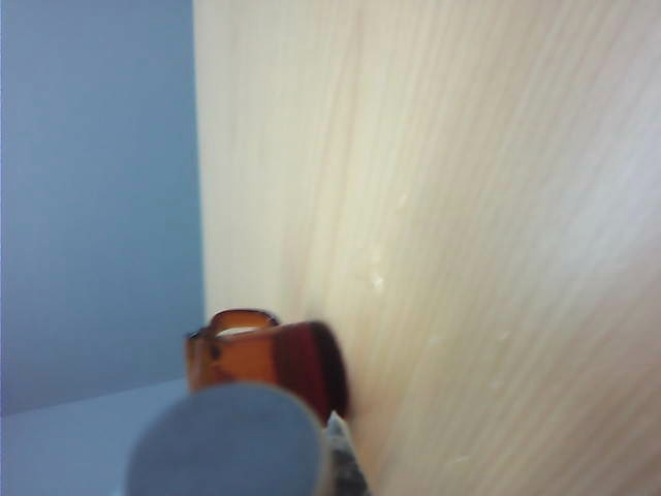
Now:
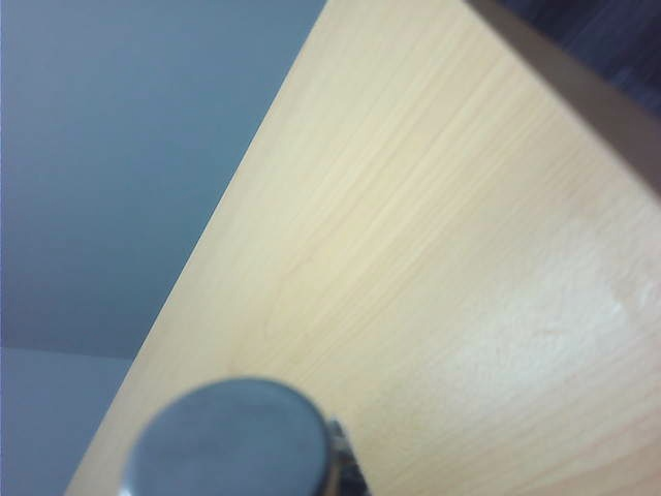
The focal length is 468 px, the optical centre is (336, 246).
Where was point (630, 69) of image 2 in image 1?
out of view
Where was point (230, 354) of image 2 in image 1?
[235, 23]
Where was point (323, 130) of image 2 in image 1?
out of view
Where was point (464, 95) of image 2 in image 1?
out of view
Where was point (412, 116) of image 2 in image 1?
out of view
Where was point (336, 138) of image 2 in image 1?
out of view
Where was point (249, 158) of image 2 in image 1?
out of view
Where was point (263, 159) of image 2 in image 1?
out of view
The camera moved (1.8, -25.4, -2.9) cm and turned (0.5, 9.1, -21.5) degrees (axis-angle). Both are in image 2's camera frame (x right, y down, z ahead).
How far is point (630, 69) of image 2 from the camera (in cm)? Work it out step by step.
Same point in image 1: out of view, so can't triangulate
Estimated depth ≈ 87.7 cm
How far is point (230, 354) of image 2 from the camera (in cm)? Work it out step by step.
Same point in image 1: (235, 23)
Lens distortion: small
With the camera's turn undone = (235, 23) rotated by (-0.5, -9.1, 21.5) degrees = (249, -15)
Parallax in y = -15 - 354 = -369 px
Pixels from centre = -15 - 246 = -261 px
Depth = (focal length * move down - pixels from centre * move ahead) / parallax = (468 * (-25.4) - (-261) * (-2.9)) / (-369) = (-11887.2 - 756.9) / (-369) = -12644.1 / (-369) = 34.3 cm
